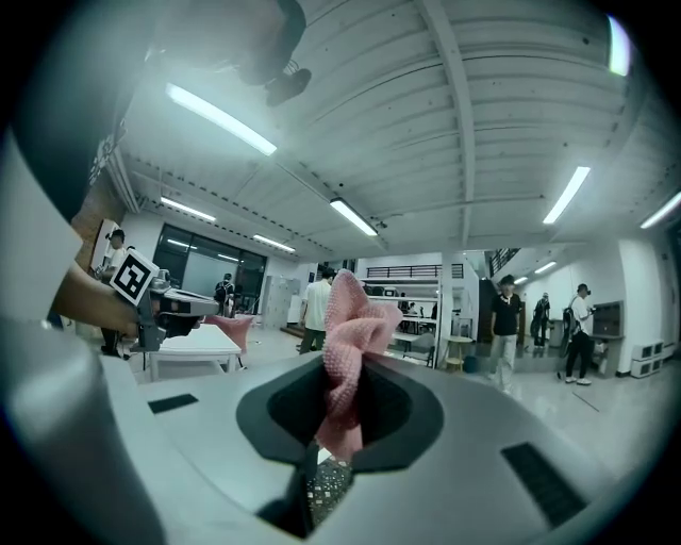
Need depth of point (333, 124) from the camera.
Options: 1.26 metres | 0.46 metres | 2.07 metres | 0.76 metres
1.26 metres
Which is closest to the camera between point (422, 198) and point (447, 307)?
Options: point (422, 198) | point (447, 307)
point (422, 198)
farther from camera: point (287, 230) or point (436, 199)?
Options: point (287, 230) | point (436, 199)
point (287, 230)
